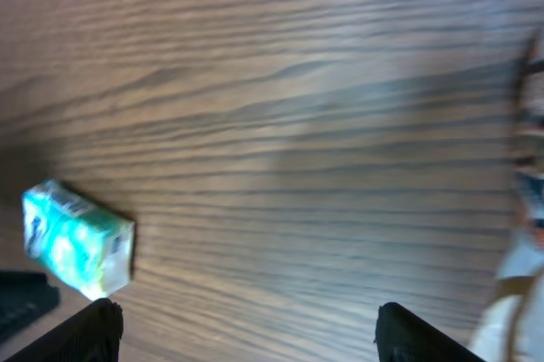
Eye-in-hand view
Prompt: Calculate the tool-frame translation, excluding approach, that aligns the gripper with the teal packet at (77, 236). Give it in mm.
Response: left by 106 millimetres, then down by 38 millimetres

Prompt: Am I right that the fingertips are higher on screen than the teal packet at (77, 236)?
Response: no

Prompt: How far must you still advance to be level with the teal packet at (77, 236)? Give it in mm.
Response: approx. 103 millimetres

